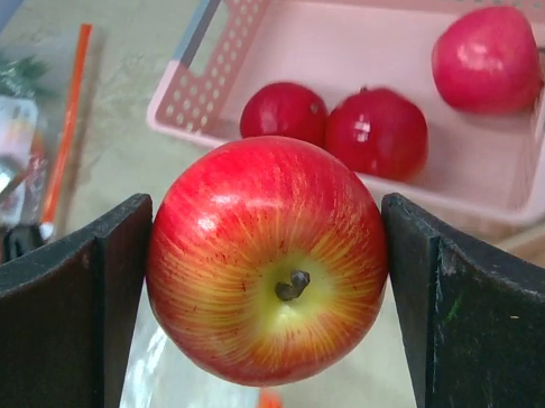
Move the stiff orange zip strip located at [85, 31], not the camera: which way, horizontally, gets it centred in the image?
right
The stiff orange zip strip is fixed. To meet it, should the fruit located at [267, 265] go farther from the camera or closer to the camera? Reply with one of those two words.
farther
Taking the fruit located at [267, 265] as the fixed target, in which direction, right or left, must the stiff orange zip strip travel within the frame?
right
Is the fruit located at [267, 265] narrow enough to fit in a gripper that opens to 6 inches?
yes
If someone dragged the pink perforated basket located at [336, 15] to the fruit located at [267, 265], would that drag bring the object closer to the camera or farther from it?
closer
